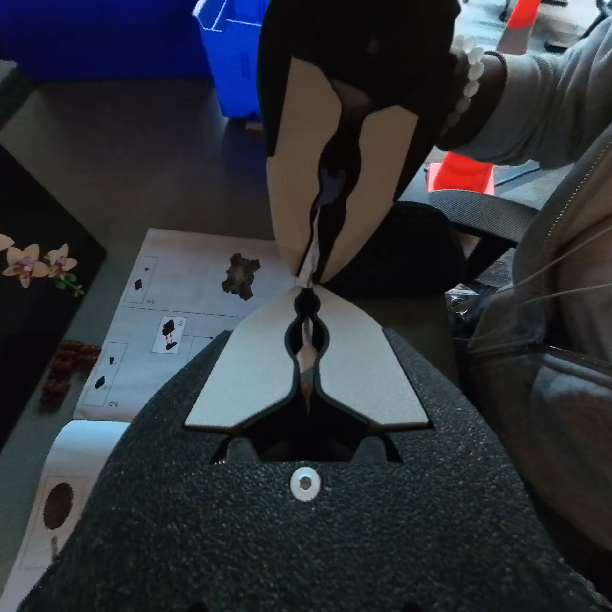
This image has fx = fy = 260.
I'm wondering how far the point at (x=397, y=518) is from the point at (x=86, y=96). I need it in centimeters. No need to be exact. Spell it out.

fifty-seven centimetres

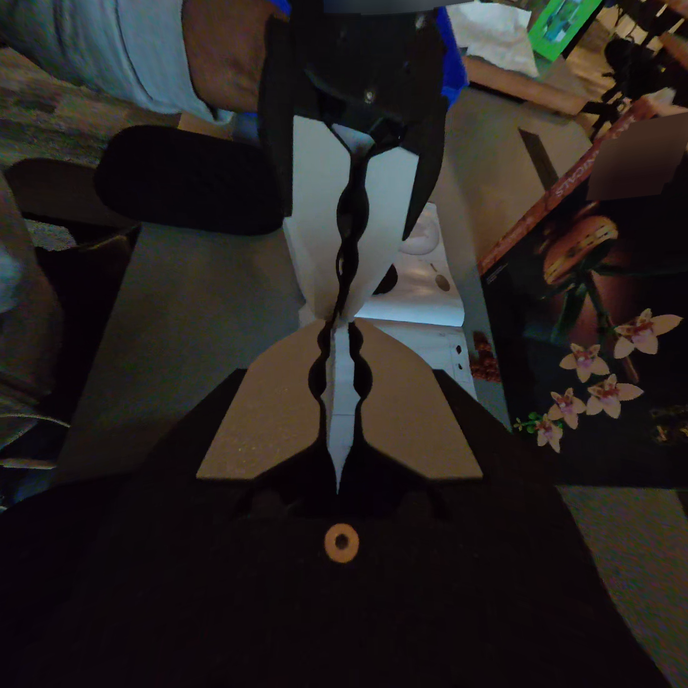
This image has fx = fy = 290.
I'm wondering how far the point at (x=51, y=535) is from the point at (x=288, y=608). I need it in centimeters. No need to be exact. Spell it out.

twenty-one centimetres

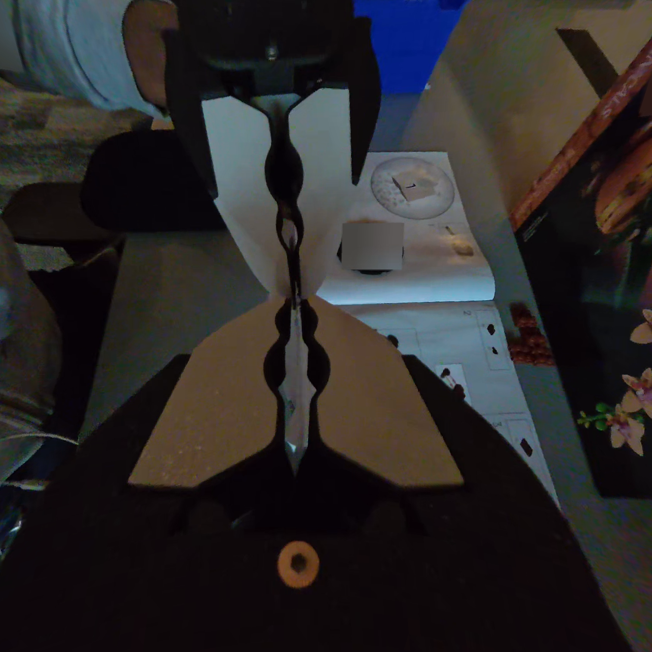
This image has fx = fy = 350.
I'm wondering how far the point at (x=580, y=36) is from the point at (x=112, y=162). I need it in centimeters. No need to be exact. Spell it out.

sixty-seven centimetres

